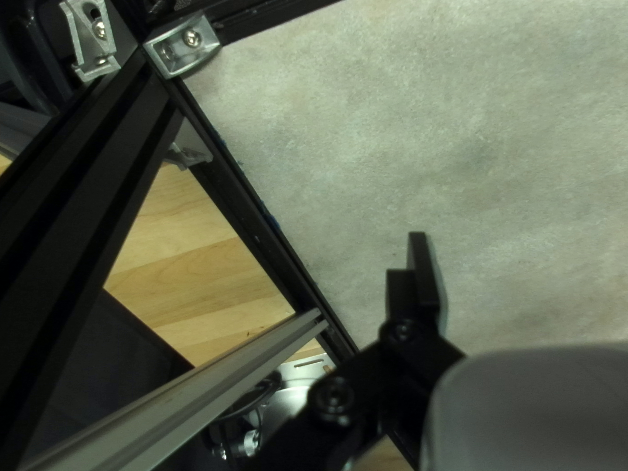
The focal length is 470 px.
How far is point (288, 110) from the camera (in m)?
0.28
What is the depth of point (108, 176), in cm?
18.1
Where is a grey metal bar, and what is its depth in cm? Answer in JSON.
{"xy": [133, 438], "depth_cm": 16.3}
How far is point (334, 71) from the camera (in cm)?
26.1
